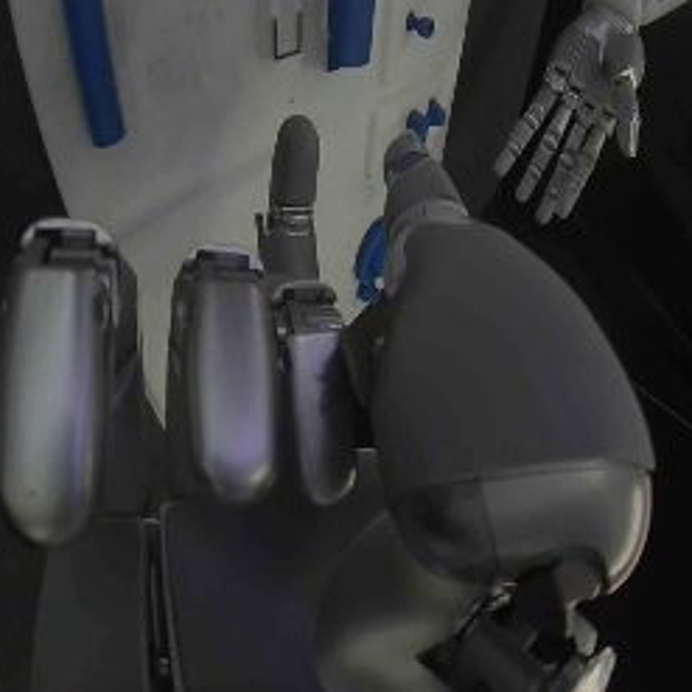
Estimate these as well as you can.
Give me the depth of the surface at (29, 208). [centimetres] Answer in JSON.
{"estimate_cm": 11.6}
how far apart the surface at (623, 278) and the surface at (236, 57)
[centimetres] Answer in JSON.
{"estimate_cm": 90.3}
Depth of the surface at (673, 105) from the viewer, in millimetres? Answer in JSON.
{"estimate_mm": 544}
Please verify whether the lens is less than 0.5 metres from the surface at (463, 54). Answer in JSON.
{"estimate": true}
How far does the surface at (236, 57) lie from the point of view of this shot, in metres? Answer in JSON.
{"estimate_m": 0.157}
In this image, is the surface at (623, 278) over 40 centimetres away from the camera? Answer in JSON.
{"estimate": true}
